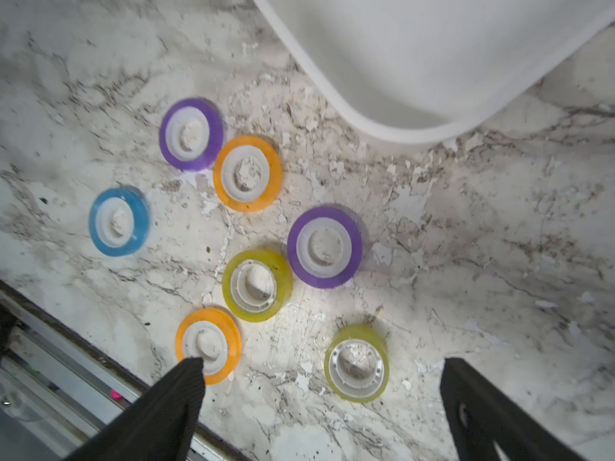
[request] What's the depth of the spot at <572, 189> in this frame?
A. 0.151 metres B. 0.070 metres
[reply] A
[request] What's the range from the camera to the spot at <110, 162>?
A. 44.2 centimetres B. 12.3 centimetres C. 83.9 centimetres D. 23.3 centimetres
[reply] D
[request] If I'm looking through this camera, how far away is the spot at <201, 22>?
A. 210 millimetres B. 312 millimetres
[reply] A
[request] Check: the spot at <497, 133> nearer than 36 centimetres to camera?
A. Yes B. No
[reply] A
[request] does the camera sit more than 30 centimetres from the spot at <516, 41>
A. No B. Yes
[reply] A
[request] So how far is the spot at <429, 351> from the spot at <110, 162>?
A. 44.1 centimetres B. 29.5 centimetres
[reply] B
